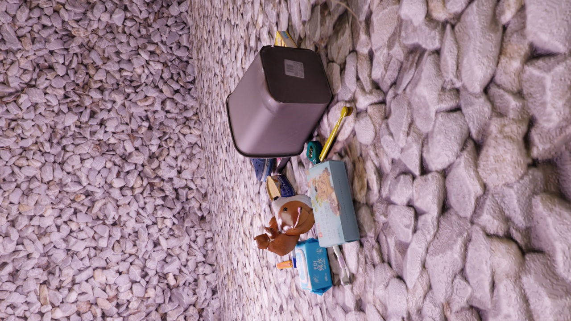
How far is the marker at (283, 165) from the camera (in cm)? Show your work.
Opposite edges: (286, 157), (277, 173)
Physical size parallel to the image plane ≈ 5.6 cm
Apparent size = sqrt((286 - 277)^2 + (173 - 157)^2) = 18 px
Focal length ≈ 410 px
Distance from the camera = focal length * physical size / apparent size = 410 * 5.6 / 18 = 127.6 cm
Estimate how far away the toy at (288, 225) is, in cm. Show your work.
Opposite edges: (304, 194), (276, 254)
Physical size parallel to the image plane ≈ 16.1 cm
Apparent size = sqrt((304 - 276)^2 + (254 - 194)^2) = 66 px
Distance from the camera = focal length * physical size / apparent size = 410 * 16.1 / 66 = 100.0 cm
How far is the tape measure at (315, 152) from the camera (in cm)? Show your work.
Opposite edges: (315, 140), (313, 164)
Physical size parallel to the image plane ≈ 5.8 cm
Apparent size = sqrt((315 - 313)^2 + (164 - 140)^2) = 24 px
Distance from the camera = focal length * physical size / apparent size = 410 * 5.8 / 24 = 99.1 cm
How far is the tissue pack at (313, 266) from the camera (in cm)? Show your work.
Opposite edges: (309, 238), (320, 295)
Physical size parallel to the image plane ≈ 14.5 cm
Apparent size = sqrt((320 - 309)^2 + (295 - 238)^2) = 58 px
Distance from the camera = focal length * physical size / apparent size = 410 * 14.5 / 58 = 102.5 cm
